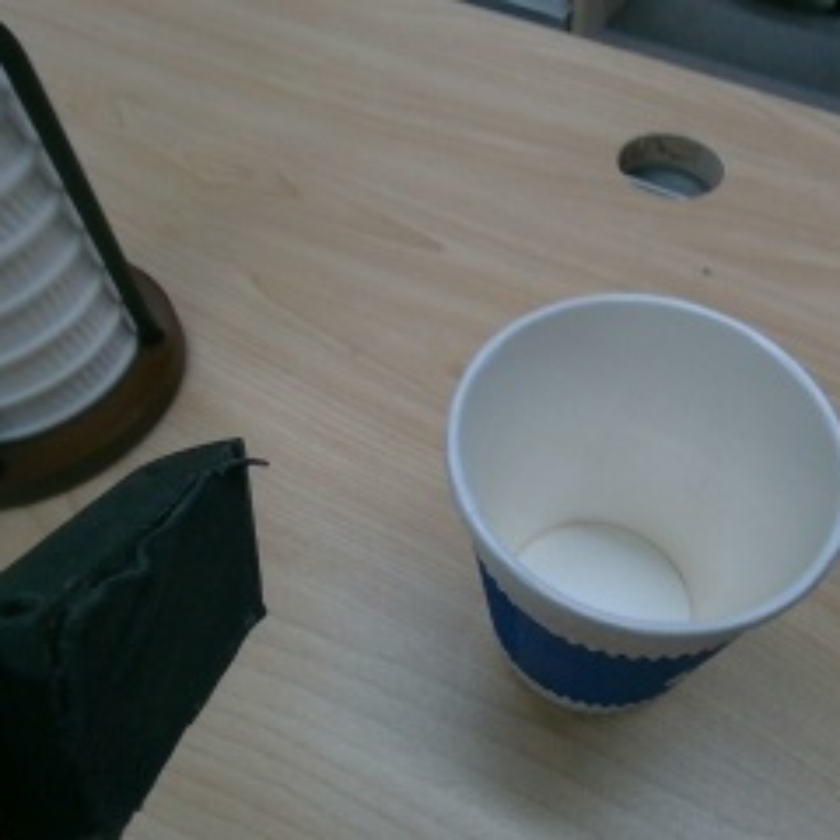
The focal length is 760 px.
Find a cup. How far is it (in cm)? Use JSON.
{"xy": [652, 474], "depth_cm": 21.1}
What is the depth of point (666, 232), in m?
0.327
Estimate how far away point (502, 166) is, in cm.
34.8
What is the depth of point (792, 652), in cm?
21.9
